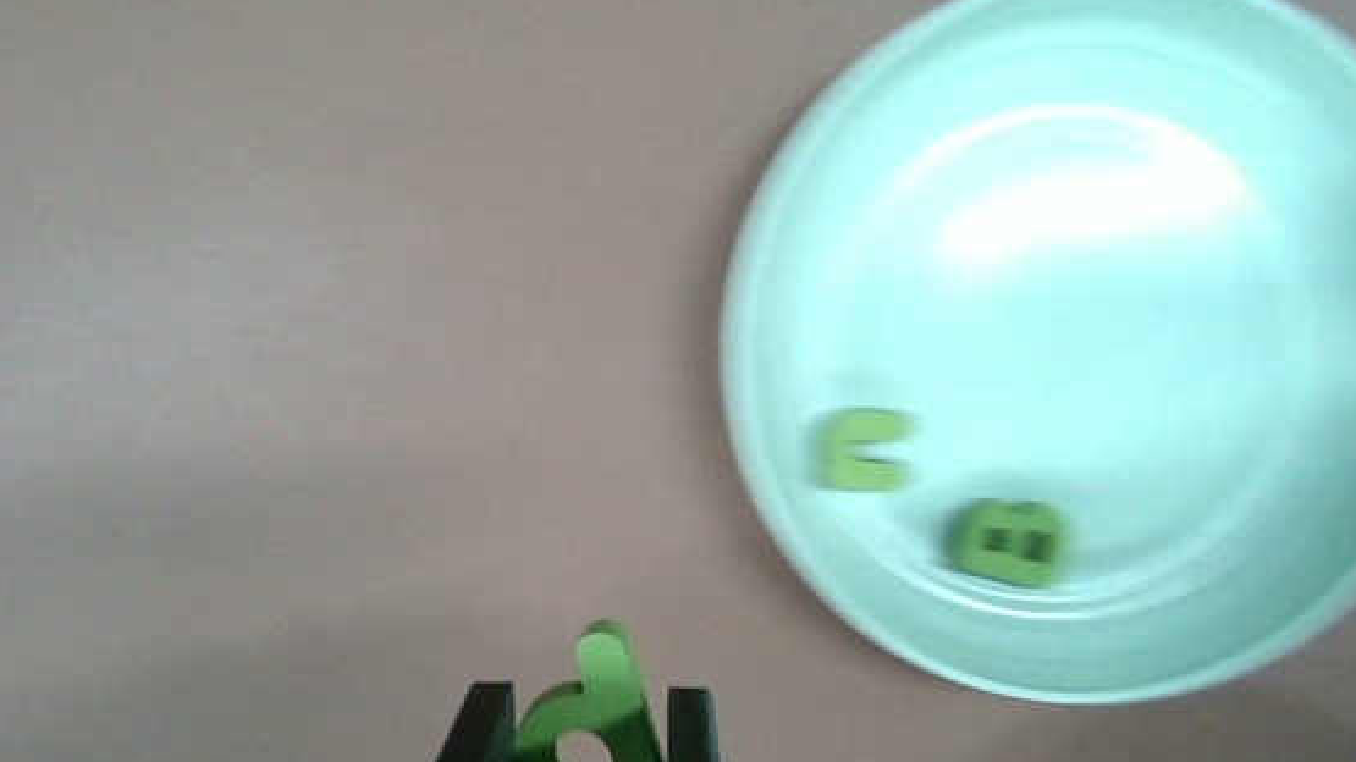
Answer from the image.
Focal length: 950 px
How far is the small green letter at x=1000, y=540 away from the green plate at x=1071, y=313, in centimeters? 7.0cm
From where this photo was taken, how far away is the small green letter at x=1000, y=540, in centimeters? The camera is 27.8cm from the small green letter at x=1000, y=540.
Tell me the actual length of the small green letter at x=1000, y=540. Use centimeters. It comes to about 3.2cm.
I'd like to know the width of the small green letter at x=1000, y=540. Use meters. Somewhere near 0.022m.
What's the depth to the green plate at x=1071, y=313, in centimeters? Close to 27.6cm.
